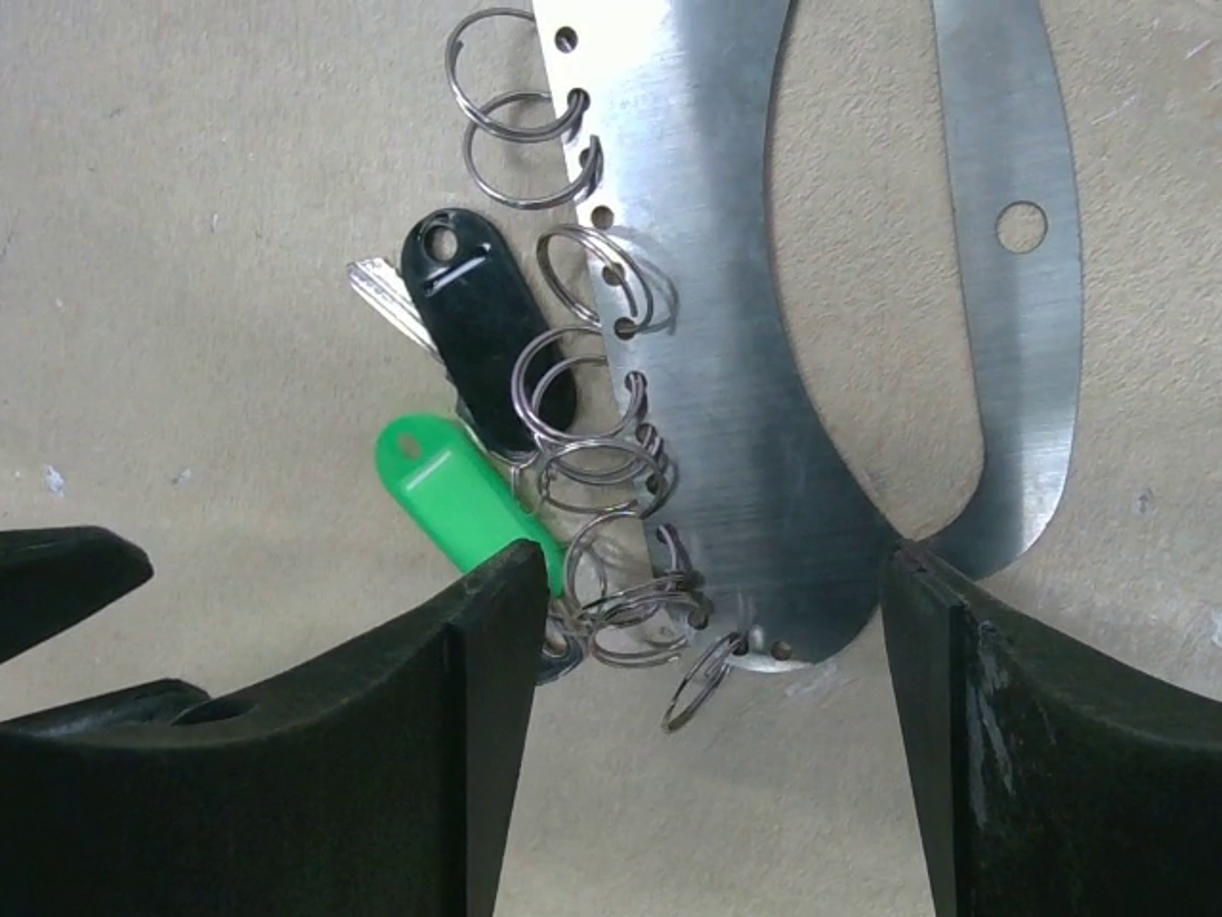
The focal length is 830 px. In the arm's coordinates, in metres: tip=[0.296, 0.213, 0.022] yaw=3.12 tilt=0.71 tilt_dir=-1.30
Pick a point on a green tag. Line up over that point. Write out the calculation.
Green tag: at (445, 486)
Where the gripper would land: (728, 538)
Gap right in the image: about -0.056 m
Gap up in the image: about 0.009 m
Image right, in the arm's axes = (cos(yaw), sin(yaw)) = (cos(3.12), sin(3.12)) = (-1.000, 0.022)
Image up, in the arm's axes = (-sin(yaw), cos(yaw)) = (-0.022, -1.000)
Move = gap right * image right + gap up * image up = -0.056 * (-1.000, 0.022) + 0.009 * (-0.022, -1.000) = (0.056, -0.010) m
Target = tip + move = (0.296, 0.213) + (0.056, -0.010) = (0.352, 0.203) m
Distance to move = sqrt(0.056^2 + (-0.010)^2) = 0.057 m
Already lined up (within 0.02 m)? 0.057 >= 0.02, so no
